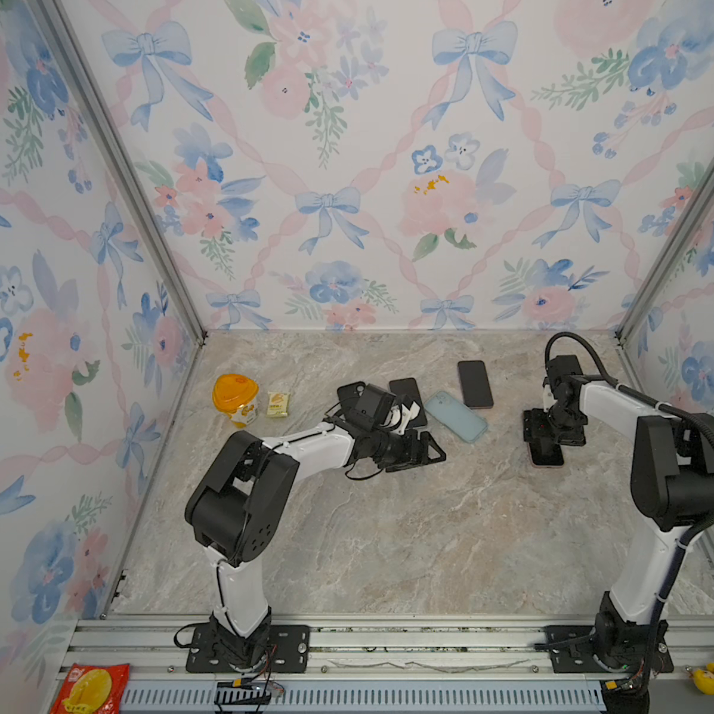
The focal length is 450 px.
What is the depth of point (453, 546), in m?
0.874
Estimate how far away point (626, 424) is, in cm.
63.0
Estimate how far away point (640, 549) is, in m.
0.604
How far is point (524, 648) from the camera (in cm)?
77.4
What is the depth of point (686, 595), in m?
0.818
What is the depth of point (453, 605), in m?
0.805
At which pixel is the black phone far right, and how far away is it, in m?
(476, 393), 1.097 m
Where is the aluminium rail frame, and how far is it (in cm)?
(442, 664), 74.5 cm
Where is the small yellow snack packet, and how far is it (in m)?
(277, 404), 1.064 m
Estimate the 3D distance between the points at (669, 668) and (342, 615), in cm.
55.6
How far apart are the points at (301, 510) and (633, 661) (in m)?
0.627
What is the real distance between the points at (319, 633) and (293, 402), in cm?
50.6
